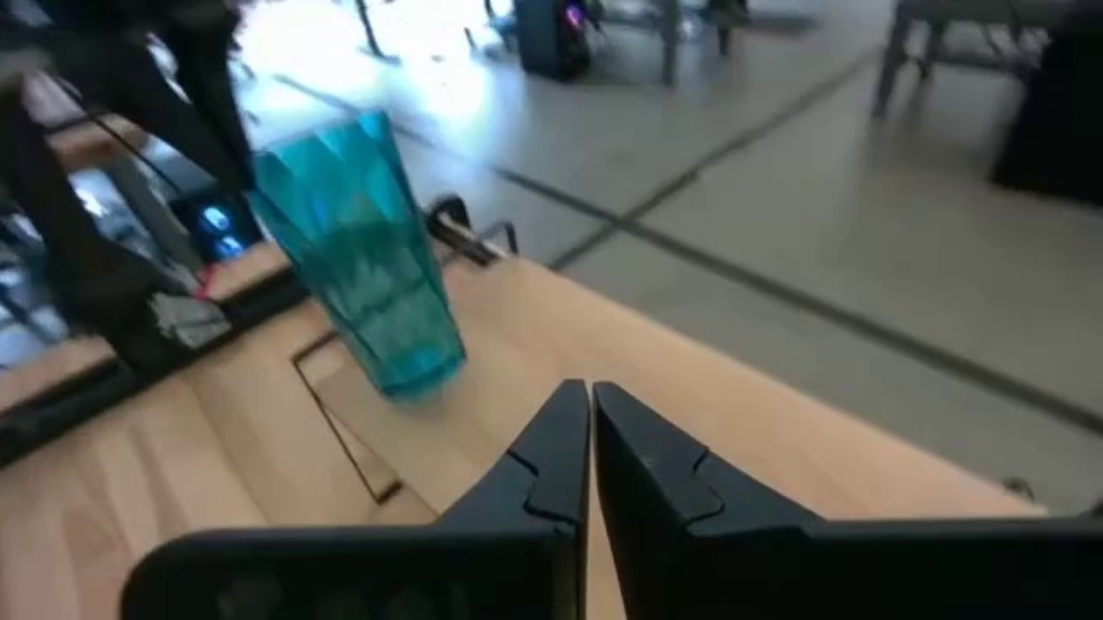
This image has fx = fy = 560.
The breadth of the teal tumbler at [335, 205] is about 7 centimetres.
